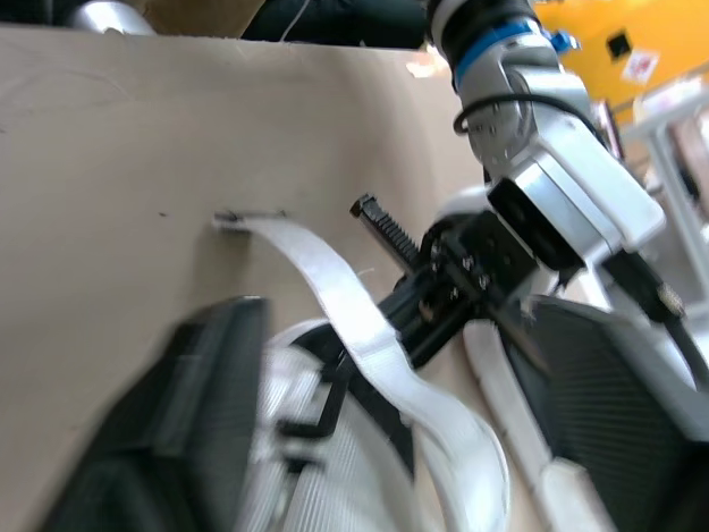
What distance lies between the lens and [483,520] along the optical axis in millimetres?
110

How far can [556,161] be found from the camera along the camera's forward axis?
0.138 metres

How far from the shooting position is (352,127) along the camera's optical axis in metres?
0.276

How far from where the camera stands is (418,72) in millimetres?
389

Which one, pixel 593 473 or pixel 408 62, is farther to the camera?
pixel 408 62

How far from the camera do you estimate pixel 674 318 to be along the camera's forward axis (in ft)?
0.487

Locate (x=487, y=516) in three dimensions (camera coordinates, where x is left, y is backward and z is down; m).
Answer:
(-0.034, -0.111, 0.064)

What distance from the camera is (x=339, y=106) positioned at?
0.274m

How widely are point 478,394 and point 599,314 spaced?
22.8 cm

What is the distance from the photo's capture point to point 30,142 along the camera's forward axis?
132mm

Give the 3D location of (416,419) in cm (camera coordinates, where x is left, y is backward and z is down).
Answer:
(-1.6, -11.4, 4.0)

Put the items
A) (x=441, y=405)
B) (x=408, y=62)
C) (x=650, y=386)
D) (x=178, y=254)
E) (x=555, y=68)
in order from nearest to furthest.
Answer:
(x=650, y=386)
(x=441, y=405)
(x=178, y=254)
(x=555, y=68)
(x=408, y=62)

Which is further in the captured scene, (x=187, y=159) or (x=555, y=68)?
(x=555, y=68)

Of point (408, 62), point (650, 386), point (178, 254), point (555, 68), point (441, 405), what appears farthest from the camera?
point (408, 62)

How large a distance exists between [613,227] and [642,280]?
0.036m

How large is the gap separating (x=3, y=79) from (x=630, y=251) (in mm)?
208

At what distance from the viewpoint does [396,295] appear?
0.182 meters

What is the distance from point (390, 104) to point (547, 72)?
0.387 feet

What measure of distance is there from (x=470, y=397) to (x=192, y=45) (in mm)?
250

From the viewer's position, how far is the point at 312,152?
0.778 ft

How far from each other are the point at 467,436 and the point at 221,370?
70mm

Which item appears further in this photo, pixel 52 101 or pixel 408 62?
pixel 408 62

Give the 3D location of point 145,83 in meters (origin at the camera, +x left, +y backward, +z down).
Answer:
(0.081, -0.171, -0.071)
